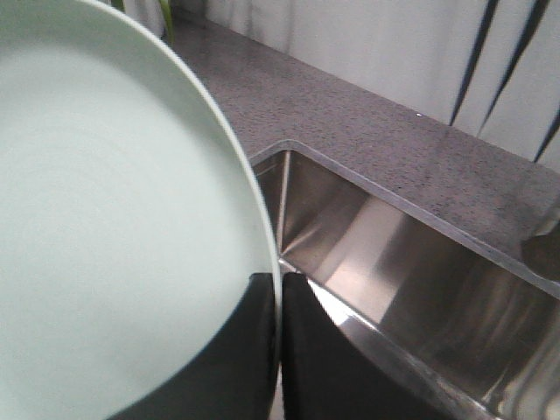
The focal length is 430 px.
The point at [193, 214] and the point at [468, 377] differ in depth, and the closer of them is the point at [193, 214].
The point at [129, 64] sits 13.7 cm from the camera.
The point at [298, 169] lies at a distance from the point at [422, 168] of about 14.2 cm.
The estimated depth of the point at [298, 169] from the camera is 52.3 cm.
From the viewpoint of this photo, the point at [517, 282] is 39.9 cm away.
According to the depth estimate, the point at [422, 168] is 49.2 cm from the camera.
